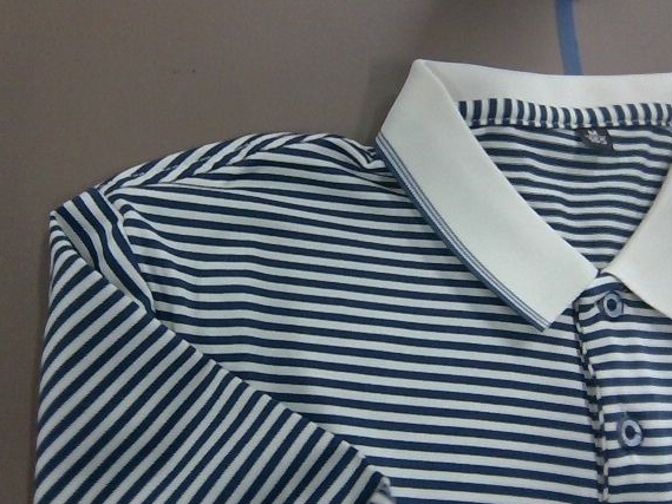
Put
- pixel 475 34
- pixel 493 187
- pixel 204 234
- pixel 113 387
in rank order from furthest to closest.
1. pixel 475 34
2. pixel 493 187
3. pixel 204 234
4. pixel 113 387

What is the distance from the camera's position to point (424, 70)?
0.229 meters

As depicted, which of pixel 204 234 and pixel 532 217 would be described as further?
pixel 532 217

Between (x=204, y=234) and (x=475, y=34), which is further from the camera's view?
(x=475, y=34)

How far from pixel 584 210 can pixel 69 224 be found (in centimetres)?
21.2

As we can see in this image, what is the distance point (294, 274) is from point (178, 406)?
0.063 meters

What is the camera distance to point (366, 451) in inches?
7.65

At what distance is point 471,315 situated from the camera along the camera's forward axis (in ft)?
0.718

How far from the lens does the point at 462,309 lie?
21.9 centimetres

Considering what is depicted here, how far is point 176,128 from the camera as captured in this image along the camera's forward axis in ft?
0.727

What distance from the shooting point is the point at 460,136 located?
0.227 m

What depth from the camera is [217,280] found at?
0.673 ft

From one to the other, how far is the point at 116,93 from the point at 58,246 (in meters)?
0.069

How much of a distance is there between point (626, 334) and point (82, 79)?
0.801ft

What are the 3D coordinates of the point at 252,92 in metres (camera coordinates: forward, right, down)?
(0.233, -0.036, -0.068)

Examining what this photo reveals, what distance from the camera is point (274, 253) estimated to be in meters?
0.212

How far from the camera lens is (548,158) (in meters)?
0.248

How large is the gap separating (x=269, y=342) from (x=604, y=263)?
147mm

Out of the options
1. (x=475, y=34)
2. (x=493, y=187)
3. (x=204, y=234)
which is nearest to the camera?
(x=204, y=234)

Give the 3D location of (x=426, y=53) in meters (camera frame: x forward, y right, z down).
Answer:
(0.257, 0.043, -0.093)

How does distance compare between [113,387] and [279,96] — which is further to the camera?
[279,96]

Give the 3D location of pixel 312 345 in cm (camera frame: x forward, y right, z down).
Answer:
(20.4, -0.9, 3.5)

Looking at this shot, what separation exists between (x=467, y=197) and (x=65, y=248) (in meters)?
0.153
